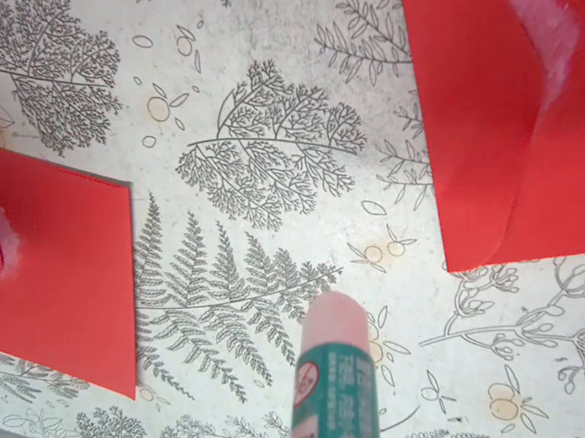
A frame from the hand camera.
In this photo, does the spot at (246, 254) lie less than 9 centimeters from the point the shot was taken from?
No
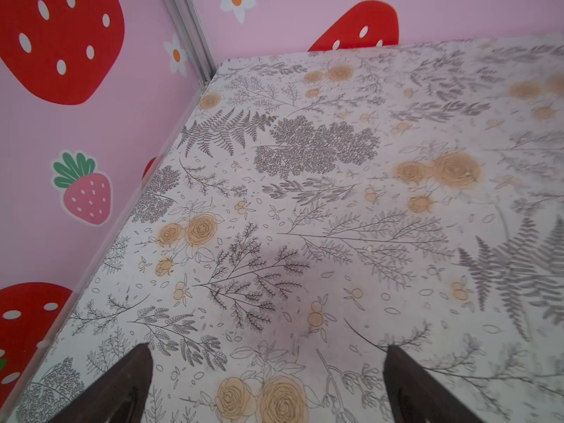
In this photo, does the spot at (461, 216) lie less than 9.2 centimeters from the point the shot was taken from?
No
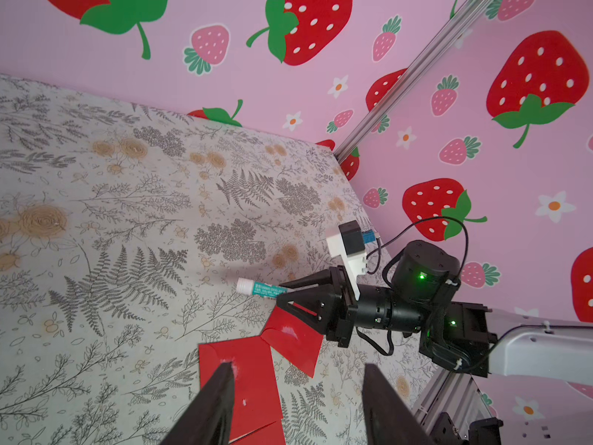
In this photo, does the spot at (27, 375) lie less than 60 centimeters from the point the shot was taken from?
Yes
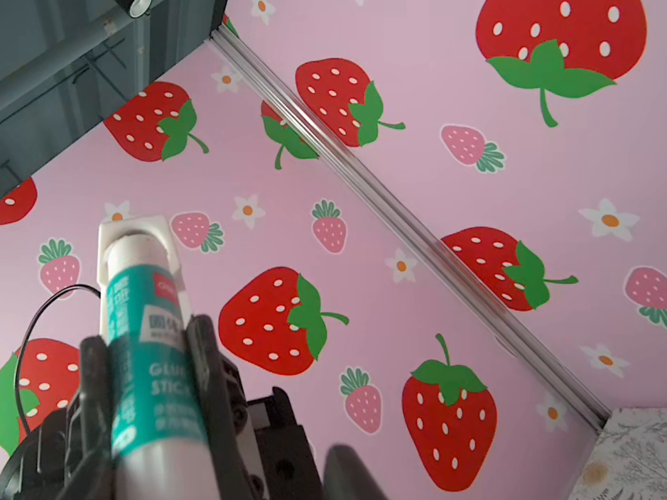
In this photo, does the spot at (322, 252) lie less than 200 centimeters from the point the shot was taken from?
Yes
